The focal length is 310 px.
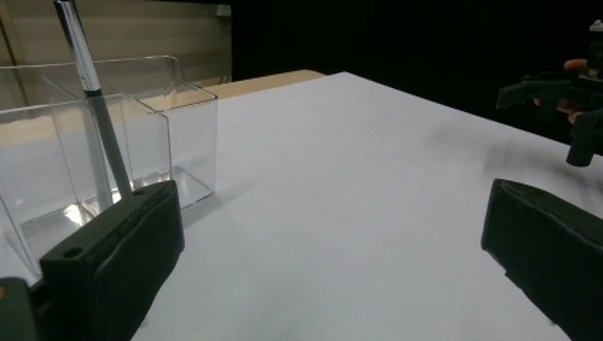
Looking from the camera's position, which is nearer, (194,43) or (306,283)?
(306,283)

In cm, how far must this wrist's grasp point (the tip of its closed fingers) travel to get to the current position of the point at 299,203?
16.2

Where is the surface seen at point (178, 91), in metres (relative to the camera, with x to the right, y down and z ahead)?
(-0.097, -0.062, 0.242)

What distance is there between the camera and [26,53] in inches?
44.20

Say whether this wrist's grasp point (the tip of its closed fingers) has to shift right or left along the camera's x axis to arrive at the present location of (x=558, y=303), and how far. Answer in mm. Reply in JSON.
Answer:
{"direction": "right", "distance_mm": 45}

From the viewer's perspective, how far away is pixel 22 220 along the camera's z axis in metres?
0.155

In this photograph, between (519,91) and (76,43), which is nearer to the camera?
(76,43)

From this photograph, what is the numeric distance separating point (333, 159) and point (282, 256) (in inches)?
6.21

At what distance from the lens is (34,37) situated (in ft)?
3.693

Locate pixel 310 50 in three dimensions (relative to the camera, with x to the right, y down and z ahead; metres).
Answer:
(0.042, -0.572, 1.467)

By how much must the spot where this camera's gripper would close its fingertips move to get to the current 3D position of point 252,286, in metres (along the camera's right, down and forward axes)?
(-0.041, 0.066, 0.081)

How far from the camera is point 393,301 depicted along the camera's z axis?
0.202 m

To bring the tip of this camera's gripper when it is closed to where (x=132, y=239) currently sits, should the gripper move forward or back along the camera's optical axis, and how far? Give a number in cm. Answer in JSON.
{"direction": "back", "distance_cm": 4.9}

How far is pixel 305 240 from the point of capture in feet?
0.772

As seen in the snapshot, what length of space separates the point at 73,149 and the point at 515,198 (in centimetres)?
18.8

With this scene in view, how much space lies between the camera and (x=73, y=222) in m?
0.172

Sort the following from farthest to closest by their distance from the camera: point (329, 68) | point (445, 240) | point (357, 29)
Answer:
1. point (329, 68)
2. point (357, 29)
3. point (445, 240)

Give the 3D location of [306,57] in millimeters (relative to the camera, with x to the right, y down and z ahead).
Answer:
(22, -550, 1500)

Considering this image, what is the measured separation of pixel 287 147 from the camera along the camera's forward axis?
0.358 m

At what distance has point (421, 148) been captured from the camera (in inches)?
16.33

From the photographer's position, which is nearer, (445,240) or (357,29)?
(445,240)

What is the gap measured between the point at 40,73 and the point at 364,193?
26.0cm

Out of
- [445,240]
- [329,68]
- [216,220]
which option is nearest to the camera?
[216,220]

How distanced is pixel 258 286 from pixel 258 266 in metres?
0.016

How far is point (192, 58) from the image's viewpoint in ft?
5.726

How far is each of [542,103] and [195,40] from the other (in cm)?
172.8

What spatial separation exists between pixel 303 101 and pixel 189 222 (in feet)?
1.034
